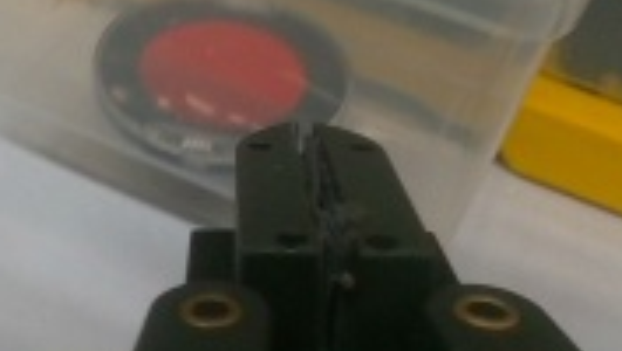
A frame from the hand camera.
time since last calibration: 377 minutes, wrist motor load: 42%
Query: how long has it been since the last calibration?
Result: it's been 377 minutes since the last calibration.
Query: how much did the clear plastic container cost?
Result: i can't tell its price from a photo.
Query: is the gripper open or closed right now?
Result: it looks closed, with its two jaws pressed together.
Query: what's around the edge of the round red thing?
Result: it has a dark ring around its edge.
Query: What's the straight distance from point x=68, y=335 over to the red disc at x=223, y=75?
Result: Just about 6.5cm.
